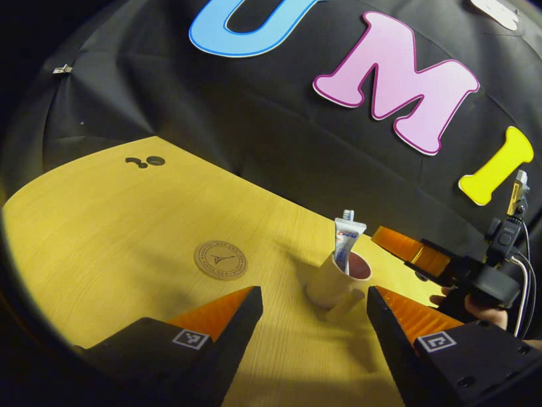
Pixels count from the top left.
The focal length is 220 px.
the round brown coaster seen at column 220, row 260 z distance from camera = 35 cm
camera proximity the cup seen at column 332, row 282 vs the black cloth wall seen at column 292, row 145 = the cup
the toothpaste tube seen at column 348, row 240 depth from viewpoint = 31 cm
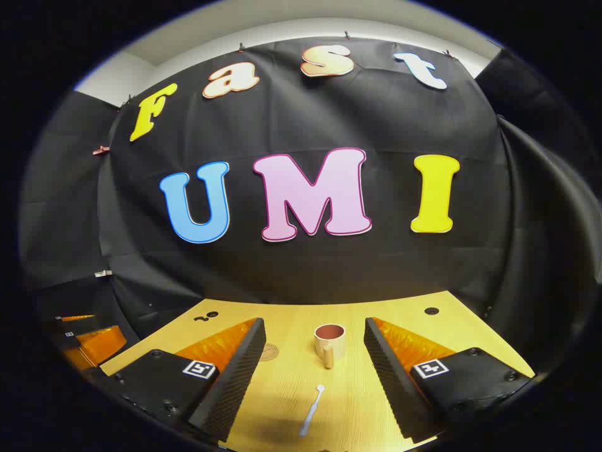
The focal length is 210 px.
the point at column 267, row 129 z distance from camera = 50 cm
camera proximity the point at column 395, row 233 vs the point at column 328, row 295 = the point at column 395, row 233
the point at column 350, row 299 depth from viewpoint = 66 cm
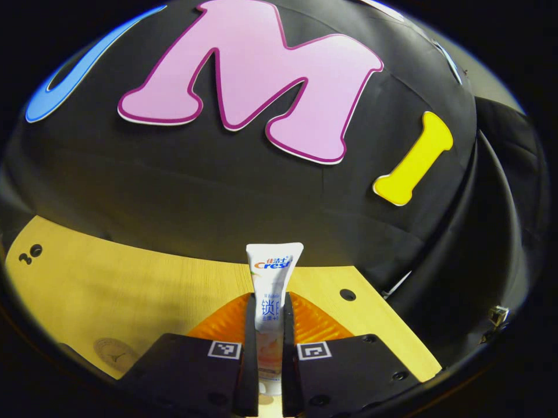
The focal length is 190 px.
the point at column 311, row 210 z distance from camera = 37 cm
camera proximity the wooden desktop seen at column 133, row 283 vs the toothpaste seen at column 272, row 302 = the toothpaste
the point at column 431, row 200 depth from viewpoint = 46 cm
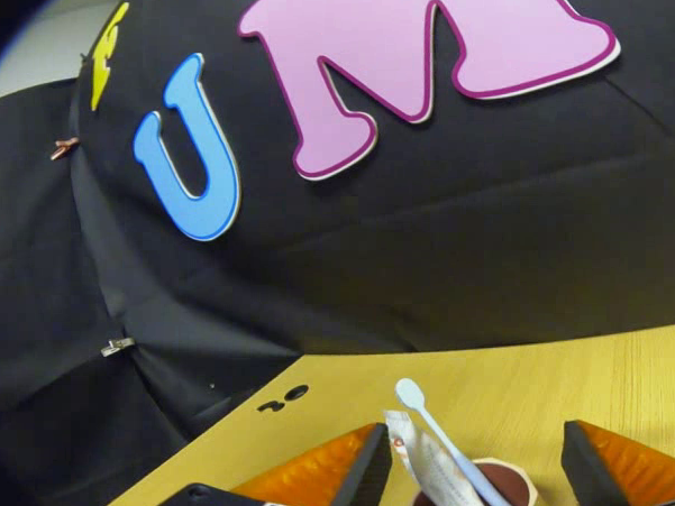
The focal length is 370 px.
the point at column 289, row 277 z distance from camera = 57 cm
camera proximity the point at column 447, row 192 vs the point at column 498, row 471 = the point at column 498, row 471
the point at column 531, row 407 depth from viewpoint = 29 cm
